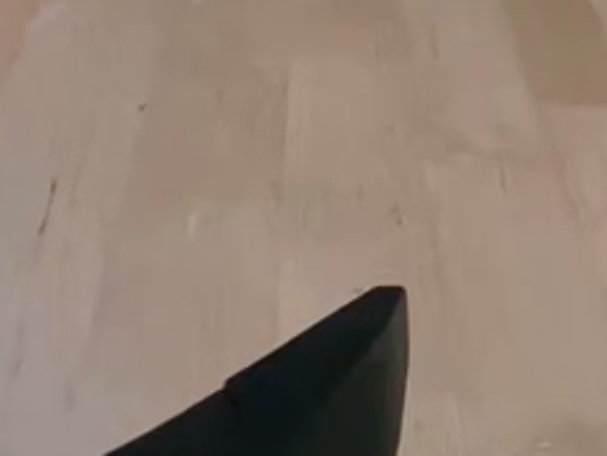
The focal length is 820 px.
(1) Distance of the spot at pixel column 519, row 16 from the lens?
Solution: 358 millimetres
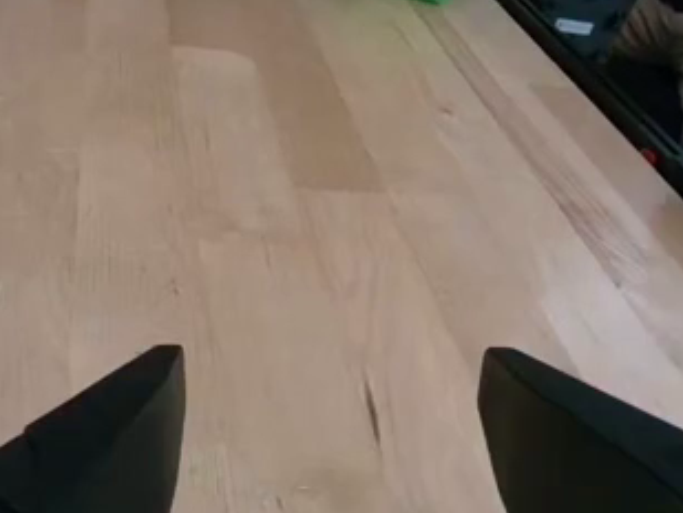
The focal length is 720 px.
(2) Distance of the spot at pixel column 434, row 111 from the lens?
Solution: 423 millimetres
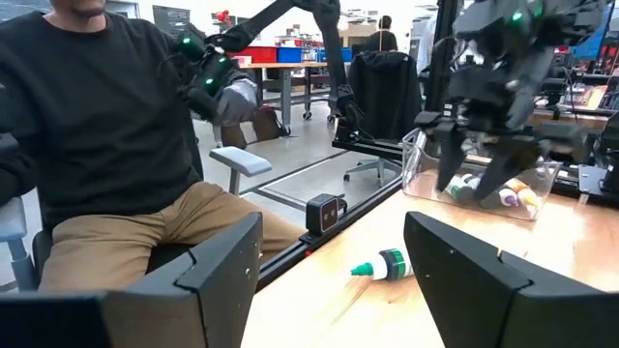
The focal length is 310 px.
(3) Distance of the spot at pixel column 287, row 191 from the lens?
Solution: 2558 millimetres
